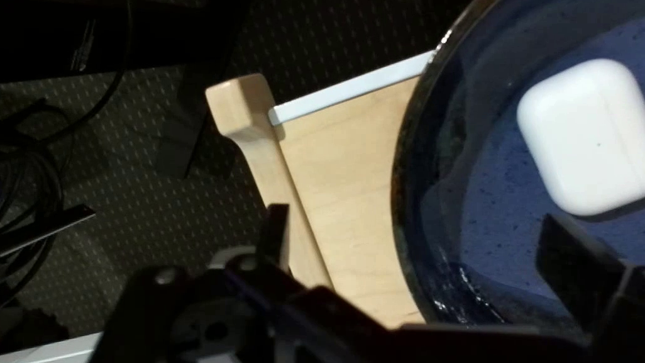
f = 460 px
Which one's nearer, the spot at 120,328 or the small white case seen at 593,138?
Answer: The spot at 120,328
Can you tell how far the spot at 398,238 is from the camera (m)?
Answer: About 0.169 m
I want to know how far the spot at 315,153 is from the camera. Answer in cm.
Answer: About 23.4 cm
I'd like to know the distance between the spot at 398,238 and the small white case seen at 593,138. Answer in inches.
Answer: About 3.6 in
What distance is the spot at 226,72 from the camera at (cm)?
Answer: About 98.1 cm
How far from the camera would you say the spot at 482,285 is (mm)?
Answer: About 212 mm
